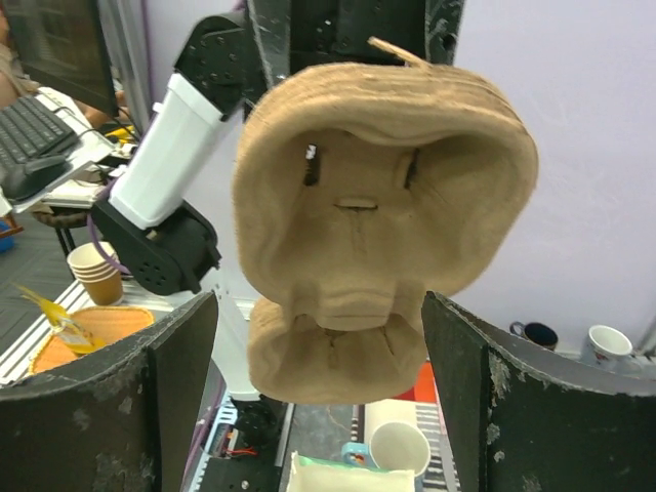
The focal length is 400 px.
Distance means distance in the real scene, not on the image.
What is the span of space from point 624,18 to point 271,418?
0.74 meters

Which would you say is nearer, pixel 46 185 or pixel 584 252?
pixel 46 185

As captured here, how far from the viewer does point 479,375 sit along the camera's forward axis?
97 millimetres

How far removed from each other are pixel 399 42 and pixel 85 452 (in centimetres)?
21.6

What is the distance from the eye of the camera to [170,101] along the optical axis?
1.105 ft

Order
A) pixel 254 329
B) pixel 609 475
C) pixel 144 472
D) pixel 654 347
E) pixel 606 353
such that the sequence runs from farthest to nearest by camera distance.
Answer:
pixel 654 347 > pixel 606 353 > pixel 254 329 > pixel 144 472 > pixel 609 475

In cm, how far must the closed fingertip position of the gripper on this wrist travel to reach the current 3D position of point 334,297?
3.4

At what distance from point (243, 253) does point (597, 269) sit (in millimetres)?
833

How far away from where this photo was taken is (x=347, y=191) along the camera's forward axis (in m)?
0.19

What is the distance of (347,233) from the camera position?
18.8cm

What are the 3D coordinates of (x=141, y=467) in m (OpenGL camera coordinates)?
(-0.040, -0.048, -0.086)

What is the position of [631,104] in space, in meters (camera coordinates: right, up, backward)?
(0.463, 0.217, -0.601)

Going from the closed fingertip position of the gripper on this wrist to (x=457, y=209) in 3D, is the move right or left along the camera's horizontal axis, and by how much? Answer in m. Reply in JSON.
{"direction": "right", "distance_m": 0.054}

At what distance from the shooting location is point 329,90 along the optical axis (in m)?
0.11

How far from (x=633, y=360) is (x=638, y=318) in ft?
0.29

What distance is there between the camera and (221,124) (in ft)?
1.11

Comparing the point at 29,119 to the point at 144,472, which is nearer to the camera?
the point at 144,472

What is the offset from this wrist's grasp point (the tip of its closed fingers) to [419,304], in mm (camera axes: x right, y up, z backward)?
(46, -6, -39)

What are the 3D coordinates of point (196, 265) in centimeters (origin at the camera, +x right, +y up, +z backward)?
(-15.0, -2.2, -46.3)

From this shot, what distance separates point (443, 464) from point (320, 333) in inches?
19.56

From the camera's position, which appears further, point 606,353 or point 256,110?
point 606,353

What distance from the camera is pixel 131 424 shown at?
0.269ft

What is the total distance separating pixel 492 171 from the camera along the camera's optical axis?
0.14m

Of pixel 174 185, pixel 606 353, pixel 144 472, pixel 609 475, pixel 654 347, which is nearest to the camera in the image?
pixel 609 475

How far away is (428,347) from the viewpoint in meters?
0.14

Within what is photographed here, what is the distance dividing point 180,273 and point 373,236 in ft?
1.02

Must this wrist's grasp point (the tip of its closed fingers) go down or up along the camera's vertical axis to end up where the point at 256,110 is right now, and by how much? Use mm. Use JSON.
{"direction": "up", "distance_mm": 65}
